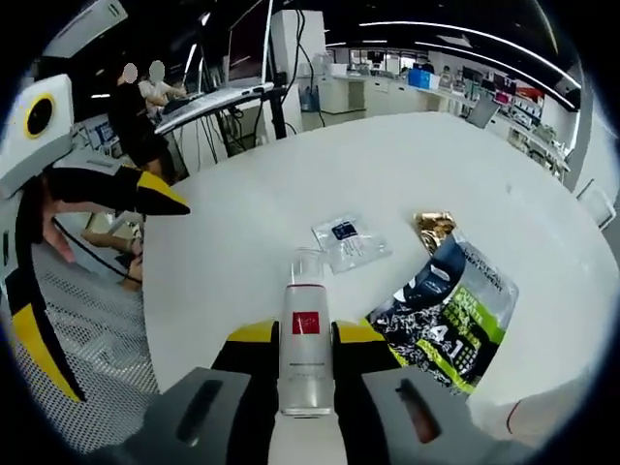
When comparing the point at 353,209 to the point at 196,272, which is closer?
the point at 196,272

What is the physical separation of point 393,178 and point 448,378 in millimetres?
265

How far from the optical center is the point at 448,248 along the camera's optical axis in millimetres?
175

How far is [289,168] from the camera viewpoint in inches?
12.82

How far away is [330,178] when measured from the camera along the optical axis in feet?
0.953

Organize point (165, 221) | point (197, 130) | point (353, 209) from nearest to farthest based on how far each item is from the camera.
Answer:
point (353, 209) < point (165, 221) < point (197, 130)

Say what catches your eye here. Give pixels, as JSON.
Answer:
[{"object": "white mesh chair", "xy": [91, 339]}]

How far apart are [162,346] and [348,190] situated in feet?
0.929

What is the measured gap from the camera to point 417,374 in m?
0.052

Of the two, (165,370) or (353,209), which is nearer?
(165,370)

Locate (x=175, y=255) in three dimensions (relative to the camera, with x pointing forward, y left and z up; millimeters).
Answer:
(211, 162, -28)

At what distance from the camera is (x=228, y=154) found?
1.492 metres

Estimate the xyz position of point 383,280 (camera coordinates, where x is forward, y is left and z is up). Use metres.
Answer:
(0.167, -0.066, -0.042)

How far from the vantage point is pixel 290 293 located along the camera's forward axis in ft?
0.398

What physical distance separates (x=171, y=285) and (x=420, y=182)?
35.5 centimetres

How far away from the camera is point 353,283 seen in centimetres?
16.9

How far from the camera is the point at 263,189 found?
0.941ft

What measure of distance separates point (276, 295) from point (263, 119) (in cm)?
192.7
